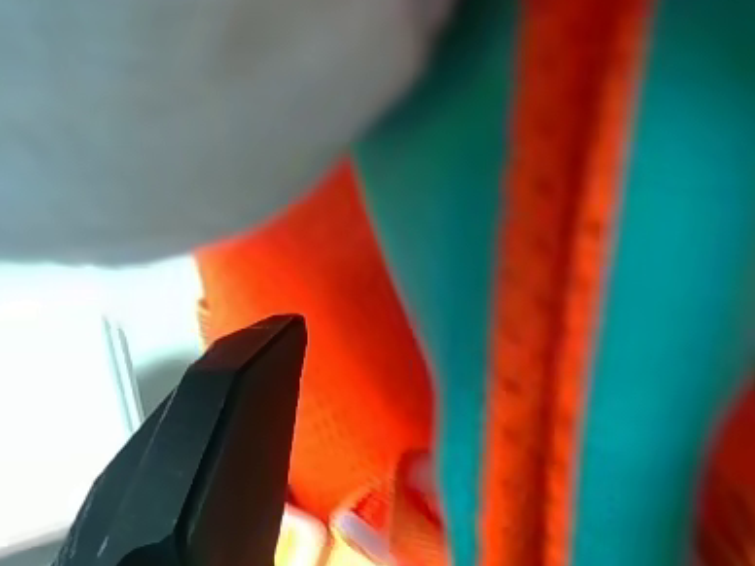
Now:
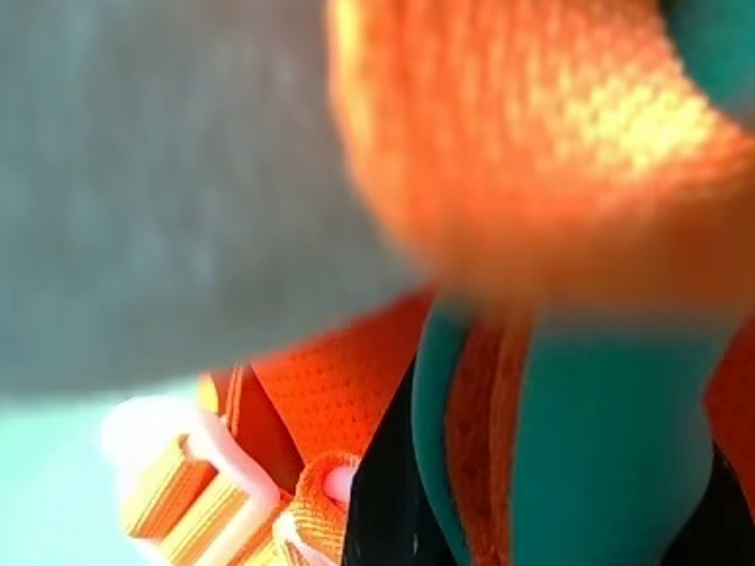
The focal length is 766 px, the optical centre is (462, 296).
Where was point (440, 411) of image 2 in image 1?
moved
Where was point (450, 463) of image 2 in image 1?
moved
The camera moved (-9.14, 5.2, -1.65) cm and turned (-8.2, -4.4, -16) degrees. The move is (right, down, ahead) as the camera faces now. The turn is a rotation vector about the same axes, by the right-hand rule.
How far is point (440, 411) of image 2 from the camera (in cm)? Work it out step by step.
In image 1: it moved, so can't triangulate
Depth ≈ 7.8 cm
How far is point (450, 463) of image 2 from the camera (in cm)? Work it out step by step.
In image 1: it moved, so can't triangulate
Depth ≈ 7.8 cm
